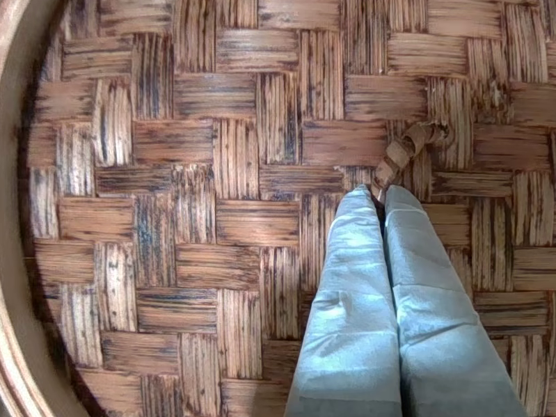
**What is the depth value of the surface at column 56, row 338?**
15 cm

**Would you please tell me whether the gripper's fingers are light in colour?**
Yes, they are pale.

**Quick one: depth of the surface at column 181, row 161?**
15 cm

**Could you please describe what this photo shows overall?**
A brown woven surface, which looks like the top of a bamboo steamer lid, fills most of the view, with a curved rim along the left. Two pale, wrapped gripper fingers reach in from the bottom right. Their tips are at a small brown loop-like piece on the woven surface.

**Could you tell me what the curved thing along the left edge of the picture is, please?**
It is the smooth, light brown rim of the round woven item.

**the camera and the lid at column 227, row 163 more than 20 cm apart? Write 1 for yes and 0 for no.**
0

